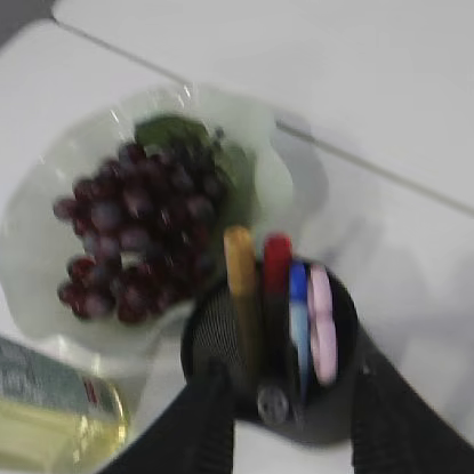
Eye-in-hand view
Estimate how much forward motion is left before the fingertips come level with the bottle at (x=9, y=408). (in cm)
12.2 cm

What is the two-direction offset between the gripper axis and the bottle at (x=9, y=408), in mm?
left by 134 mm / down by 109 mm

